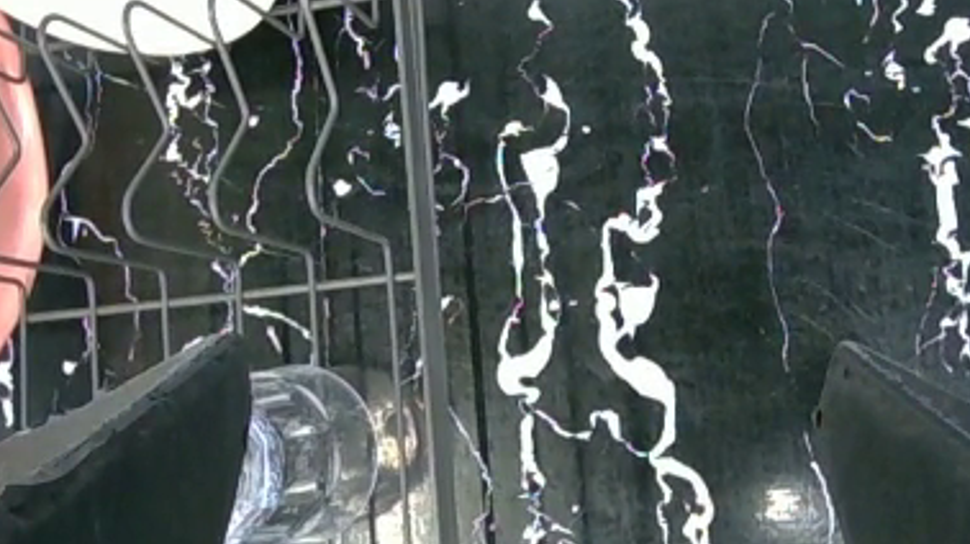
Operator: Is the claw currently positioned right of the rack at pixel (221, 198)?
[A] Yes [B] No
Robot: A
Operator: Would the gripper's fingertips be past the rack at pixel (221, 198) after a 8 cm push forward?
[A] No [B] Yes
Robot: A
